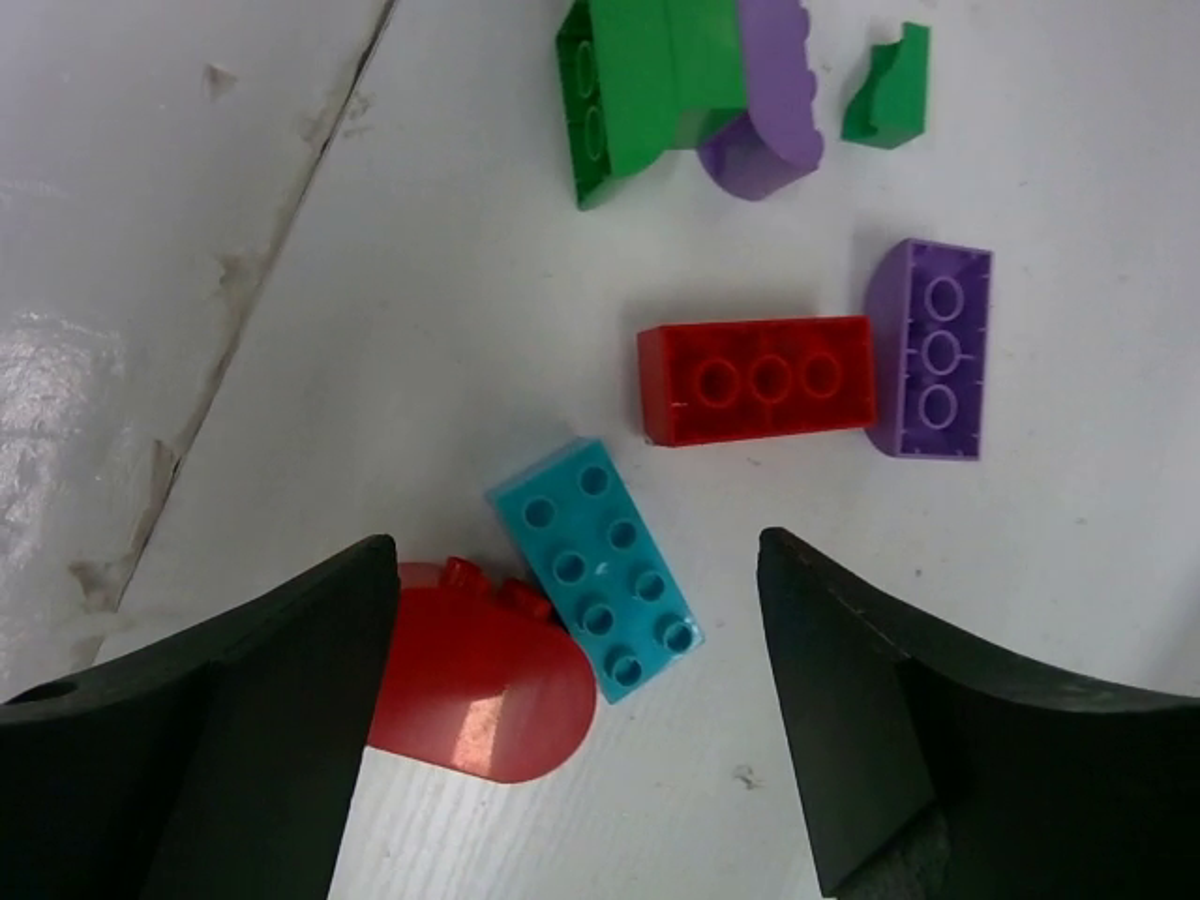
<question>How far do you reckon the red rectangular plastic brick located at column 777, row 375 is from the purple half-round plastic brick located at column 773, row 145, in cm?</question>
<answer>6.0 cm</answer>
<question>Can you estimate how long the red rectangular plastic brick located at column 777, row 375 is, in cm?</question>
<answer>6.7 cm</answer>
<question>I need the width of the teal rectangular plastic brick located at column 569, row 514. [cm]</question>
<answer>3.1 cm</answer>
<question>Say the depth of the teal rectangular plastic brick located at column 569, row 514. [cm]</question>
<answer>18.8 cm</answer>
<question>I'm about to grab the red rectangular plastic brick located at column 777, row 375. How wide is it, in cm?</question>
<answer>3.1 cm</answer>
